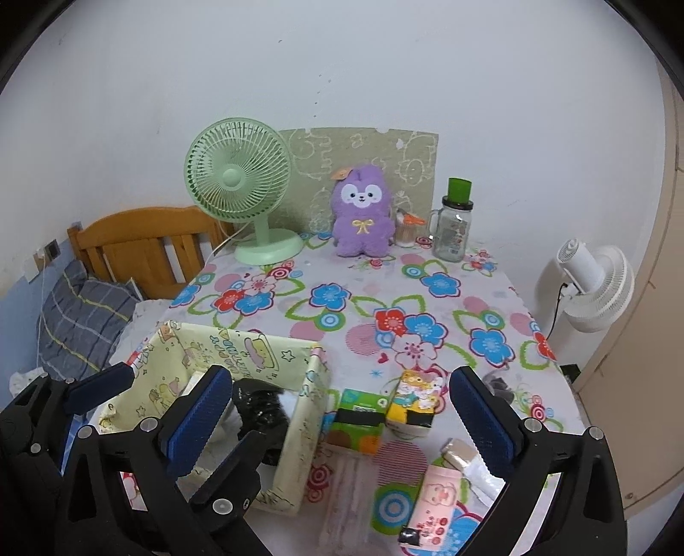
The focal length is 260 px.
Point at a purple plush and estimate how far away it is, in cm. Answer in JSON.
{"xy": [364, 213], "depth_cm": 56.2}
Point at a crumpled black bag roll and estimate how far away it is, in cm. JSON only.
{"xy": [261, 406], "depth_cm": 25.1}
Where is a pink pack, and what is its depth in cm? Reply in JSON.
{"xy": [432, 505], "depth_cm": 18.2}
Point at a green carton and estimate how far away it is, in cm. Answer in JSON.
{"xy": [361, 419], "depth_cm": 25.6}
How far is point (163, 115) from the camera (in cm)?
52.0
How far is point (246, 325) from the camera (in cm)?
41.8
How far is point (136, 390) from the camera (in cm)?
20.7
